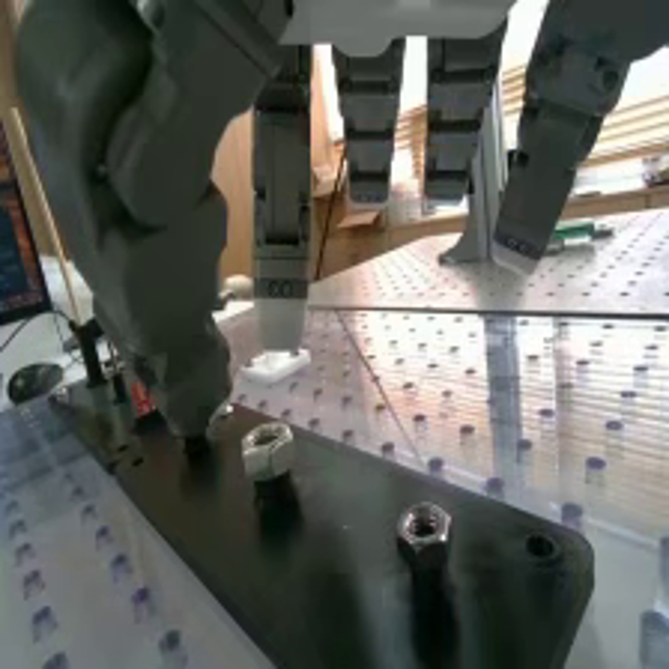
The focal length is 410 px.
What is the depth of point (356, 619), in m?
0.100
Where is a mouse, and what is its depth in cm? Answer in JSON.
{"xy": [31, 380], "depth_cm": 63.8}
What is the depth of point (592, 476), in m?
0.134
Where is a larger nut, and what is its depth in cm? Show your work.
Pixel: (422, 530)
Opposite edges: (398, 539), (446, 539)
Size in pixels = 446 - 398 = 48 px
Physical size ≈ 1.1 cm
Depth = focal length * physical size / size in pixels = 410 * 1.1 / 48 = 9.4 cm
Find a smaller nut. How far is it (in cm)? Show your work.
Pixel: (267, 452)
Opposite edges: (243, 457), (292, 447)
Size in pixels = sqrt((292 - 243)^2 + (457 - 447)^2) = 50 px
Physical size ≈ 1.7 cm
Depth = focal length * physical size / size in pixels = 410 * 1.7 / 50 = 13.9 cm
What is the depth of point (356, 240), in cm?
322.1
